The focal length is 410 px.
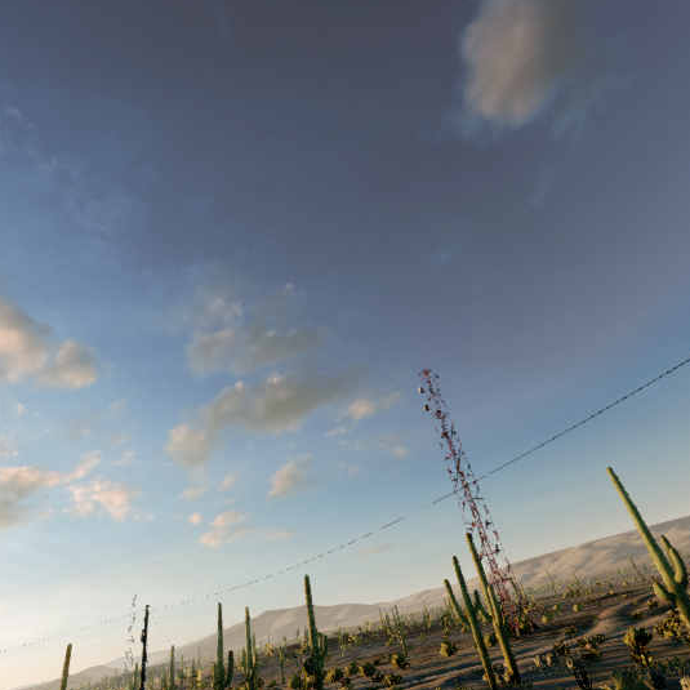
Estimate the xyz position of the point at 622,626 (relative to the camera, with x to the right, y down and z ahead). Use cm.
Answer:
(3710, 3809, 5296)

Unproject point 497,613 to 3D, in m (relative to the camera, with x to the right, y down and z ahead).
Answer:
(11.42, 20.30, 29.91)

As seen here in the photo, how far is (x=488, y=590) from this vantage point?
30885mm

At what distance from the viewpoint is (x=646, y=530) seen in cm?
2277

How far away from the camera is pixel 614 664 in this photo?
90.8ft

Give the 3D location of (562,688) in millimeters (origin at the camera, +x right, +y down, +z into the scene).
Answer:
(12502, 19831, 22735)

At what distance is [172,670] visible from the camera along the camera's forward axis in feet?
217

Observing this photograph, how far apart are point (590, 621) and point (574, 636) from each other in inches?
767

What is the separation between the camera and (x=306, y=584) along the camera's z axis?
1329 inches

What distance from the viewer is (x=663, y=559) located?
861 inches

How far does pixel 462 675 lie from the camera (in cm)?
3548

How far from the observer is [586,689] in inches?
860

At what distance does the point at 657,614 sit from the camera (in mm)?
60720

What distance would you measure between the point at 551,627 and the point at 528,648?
26834mm
